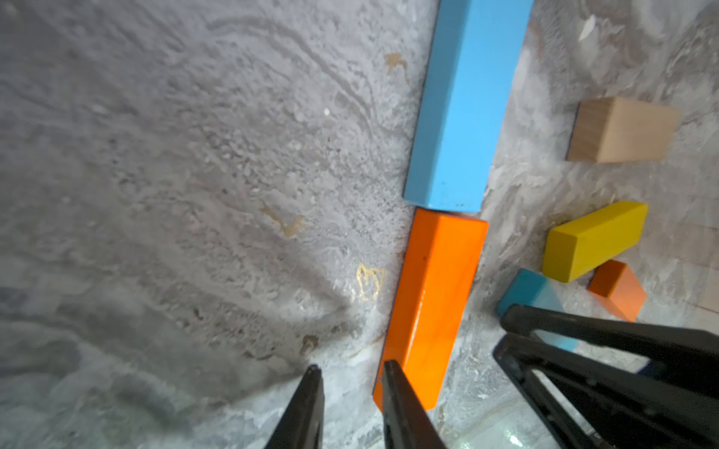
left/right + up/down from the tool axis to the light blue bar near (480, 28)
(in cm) 3.9 right / 10.5 up
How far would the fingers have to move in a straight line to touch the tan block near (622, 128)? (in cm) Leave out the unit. 17.4
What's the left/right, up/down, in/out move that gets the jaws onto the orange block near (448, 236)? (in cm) 3.6 right / 4.3 up / 2.1 forward
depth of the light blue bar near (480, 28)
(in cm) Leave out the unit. 7.7
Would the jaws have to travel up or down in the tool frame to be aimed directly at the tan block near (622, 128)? up
